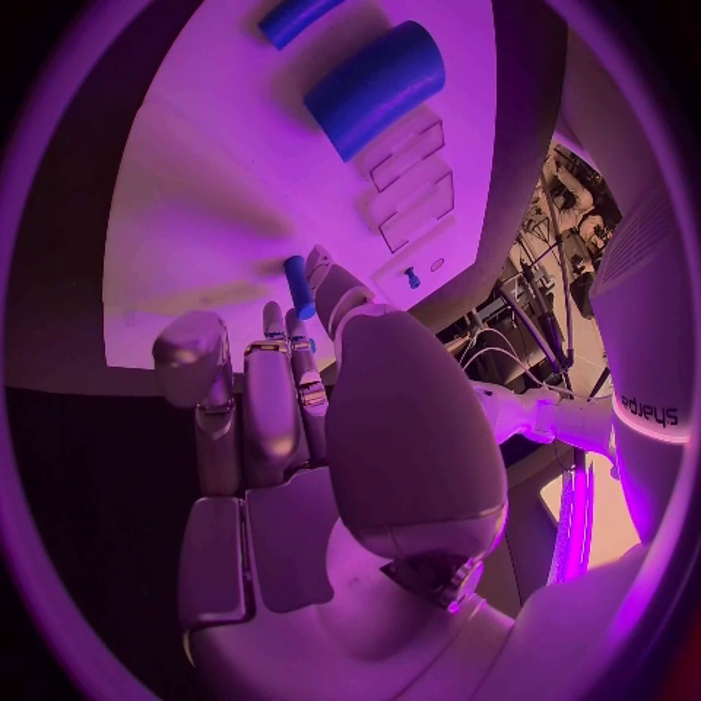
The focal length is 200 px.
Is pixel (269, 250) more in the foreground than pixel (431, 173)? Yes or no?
no
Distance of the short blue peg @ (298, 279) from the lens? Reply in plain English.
The camera is separated from the short blue peg @ (298, 279) by 136 millimeters.
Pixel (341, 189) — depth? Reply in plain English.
Relative to the camera, pixel (341, 189) sits at a depth of 121 millimeters.
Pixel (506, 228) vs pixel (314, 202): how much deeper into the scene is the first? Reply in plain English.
The depth gap between pixel (314, 202) and the farther pixel (506, 228) is 123 millimeters.
